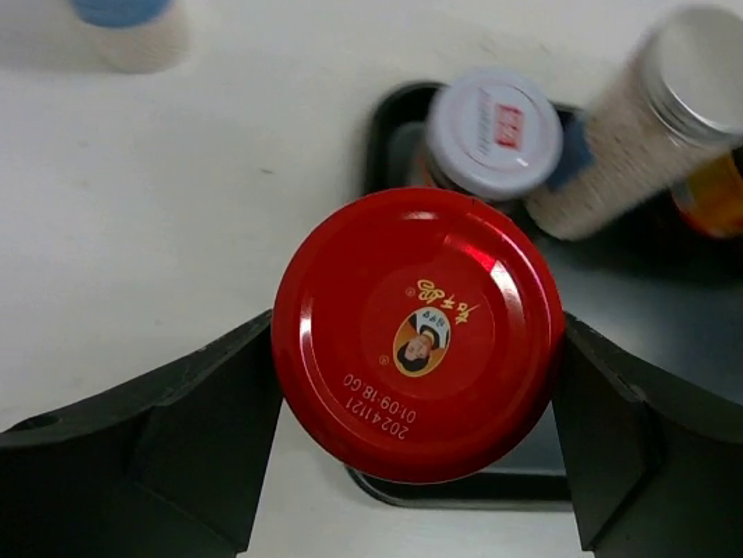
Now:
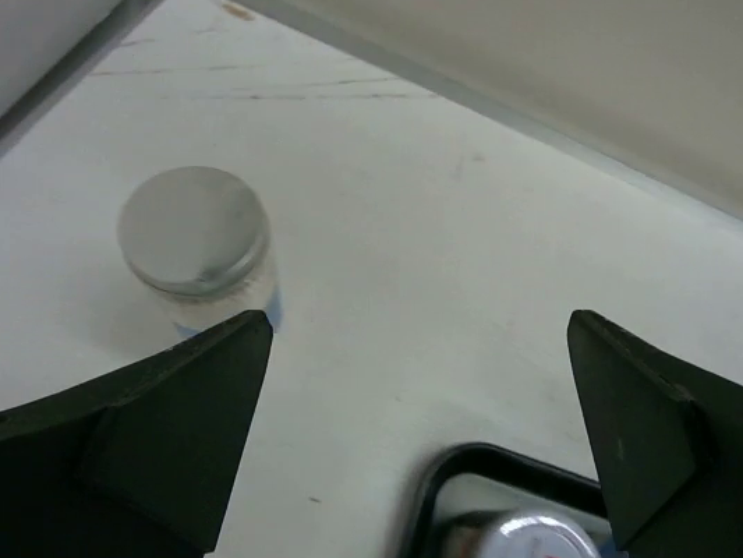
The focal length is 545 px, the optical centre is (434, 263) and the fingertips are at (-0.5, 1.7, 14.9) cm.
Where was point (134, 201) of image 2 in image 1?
out of view
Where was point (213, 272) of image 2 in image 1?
out of view
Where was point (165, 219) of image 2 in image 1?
out of view
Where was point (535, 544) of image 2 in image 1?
[485, 97]
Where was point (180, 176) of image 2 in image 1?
out of view
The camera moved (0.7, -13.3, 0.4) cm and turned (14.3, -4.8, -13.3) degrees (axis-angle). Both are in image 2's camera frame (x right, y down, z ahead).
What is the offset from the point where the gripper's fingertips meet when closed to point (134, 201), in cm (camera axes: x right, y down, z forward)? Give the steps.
Match in image 1: out of view, so can't triangulate
Depth by eye ≈ 22.3 cm
Right of the camera = (x − centre x) × depth / focal length = (134 − 434) × 22.3 / 545 = -12.3 cm
Down from the camera = (y − centre y) × depth / focal length = (201 − 263) × 22.3 / 545 = -2.5 cm
From the fingertips = (right, down, depth) − fingertips = (-12.3, -2.5, 22.3) − (-0.5, 1.7, 14.9) = (-11.8, -4.2, 7.4) cm
Between the fingers? no
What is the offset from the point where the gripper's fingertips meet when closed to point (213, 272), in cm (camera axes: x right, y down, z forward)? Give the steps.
Match in image 1: out of view, so can't triangulate
Depth by eye ≈ 21.9 cm
Right of the camera = (x − centre x) × depth / focal length = (213 − 434) × 21.9 / 545 = -8.9 cm
Down from the camera = (y − centre y) × depth / focal length = (272 − 263) × 21.9 / 545 = 0.4 cm
From the fingertips = (right, down, depth) − fingertips = (-8.9, 0.4, 21.9) − (-0.5, 1.7, 14.9) = (-8.4, -1.3, 7.0) cm
Between the fingers? no
